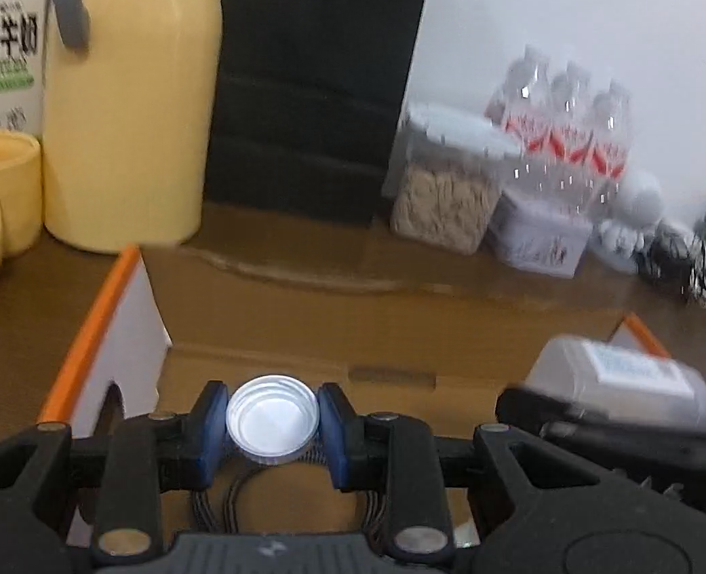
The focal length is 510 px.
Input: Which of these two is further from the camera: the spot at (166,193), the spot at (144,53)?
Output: The spot at (166,193)
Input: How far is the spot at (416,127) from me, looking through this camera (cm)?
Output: 46.0 cm
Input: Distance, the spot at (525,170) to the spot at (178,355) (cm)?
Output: 45.4 cm
